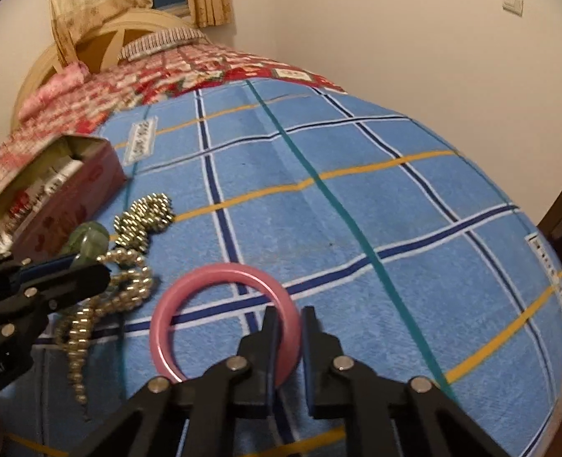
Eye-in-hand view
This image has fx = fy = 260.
Q: How far into the scene is the point at column 210, row 309, counting from the camera? [centimetres]
A: 12.8 centimetres.
Q: How far into the scene is the point at column 164, row 321, counting from the camera? [centimetres]
A: 11.8 centimetres.
Q: How far into the scene is the point at column 450, row 89, counting from the camera? [centimetres]
A: 81.2 centimetres.
Q: How far into the scene is the point at column 200, row 85, counting from the camera? [centimetres]
A: 39.7 centimetres.
Q: How far into the scene is the point at column 456, row 313, counting from the camera? [centimetres]
A: 10.9 centimetres.
